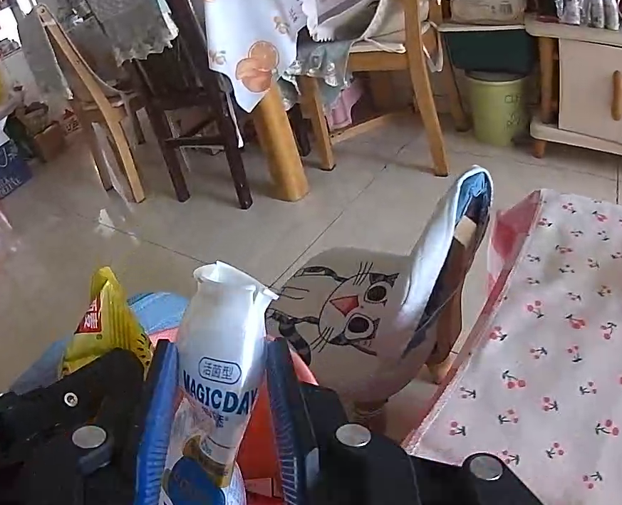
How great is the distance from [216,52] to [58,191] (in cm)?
161.2

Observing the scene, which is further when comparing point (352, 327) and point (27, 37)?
point (27, 37)

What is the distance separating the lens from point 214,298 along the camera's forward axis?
0.116m

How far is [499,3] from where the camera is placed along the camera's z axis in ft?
3.777

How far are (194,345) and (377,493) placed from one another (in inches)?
2.55

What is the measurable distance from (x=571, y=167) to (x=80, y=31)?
6.102 feet

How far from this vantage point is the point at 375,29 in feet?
3.704

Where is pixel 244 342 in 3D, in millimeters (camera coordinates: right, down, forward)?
(-17, 23, 110)

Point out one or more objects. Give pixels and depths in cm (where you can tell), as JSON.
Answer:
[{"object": "cherry-print cloth", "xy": [615, 355]}, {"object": "white MAGICDAY pouch", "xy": [216, 383], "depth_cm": 10.8}, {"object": "cat-print chair", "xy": [375, 312]}]

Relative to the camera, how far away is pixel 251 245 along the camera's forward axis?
1277mm

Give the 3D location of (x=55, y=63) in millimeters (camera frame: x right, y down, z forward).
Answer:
(-894, -694, 1284)

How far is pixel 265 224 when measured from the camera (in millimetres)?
1345

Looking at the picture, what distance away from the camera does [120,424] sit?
78mm

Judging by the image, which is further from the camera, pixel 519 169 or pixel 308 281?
pixel 519 169

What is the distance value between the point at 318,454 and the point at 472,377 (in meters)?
0.236

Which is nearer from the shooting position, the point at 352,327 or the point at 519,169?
the point at 352,327

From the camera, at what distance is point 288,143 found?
4.320ft

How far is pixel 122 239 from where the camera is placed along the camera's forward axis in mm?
1518
